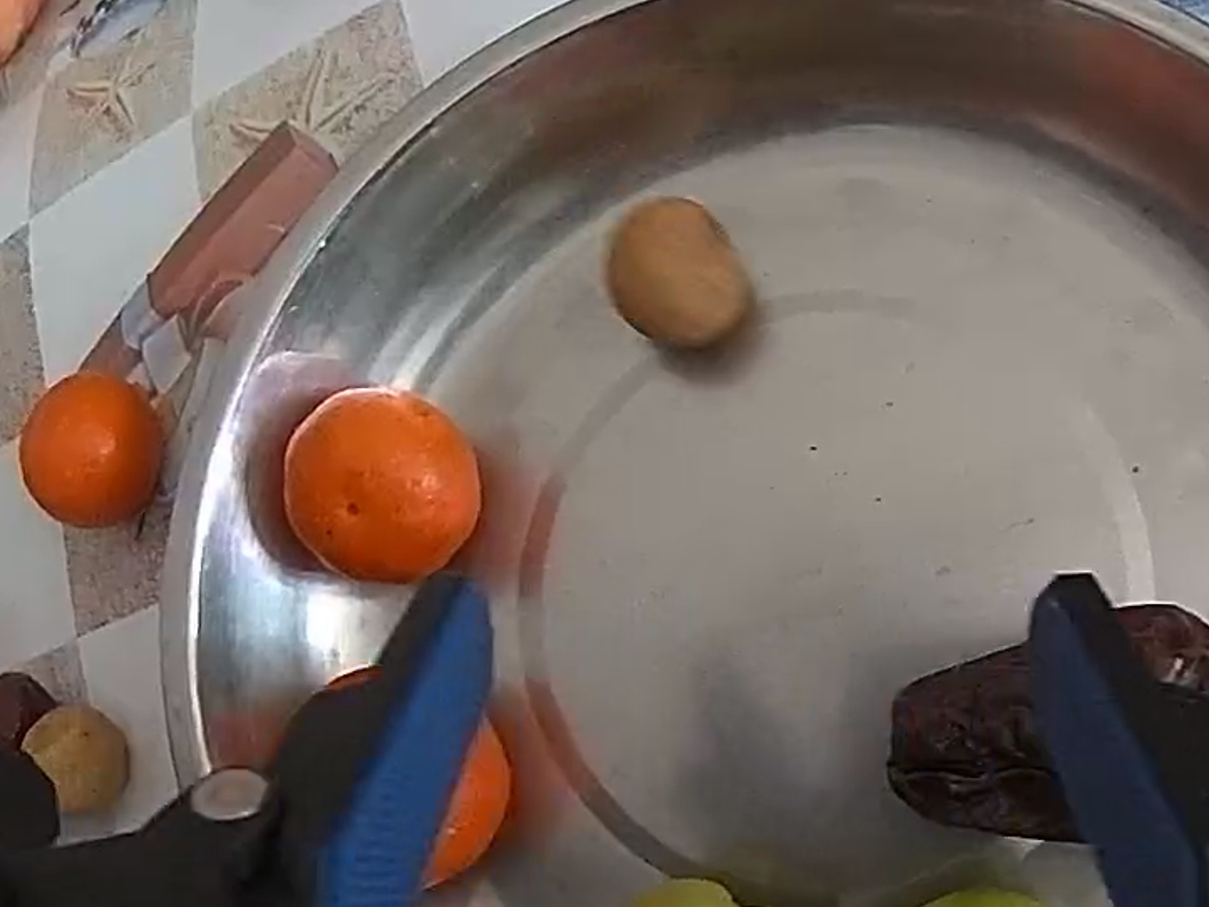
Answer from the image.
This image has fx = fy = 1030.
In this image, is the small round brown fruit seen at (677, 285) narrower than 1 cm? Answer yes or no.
No

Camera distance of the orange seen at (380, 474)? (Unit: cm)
16.5 cm

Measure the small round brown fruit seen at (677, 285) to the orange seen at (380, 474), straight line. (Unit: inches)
2.4 in

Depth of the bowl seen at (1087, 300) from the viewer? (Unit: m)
0.180 m

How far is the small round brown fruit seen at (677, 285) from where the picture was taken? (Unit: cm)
18.0 cm

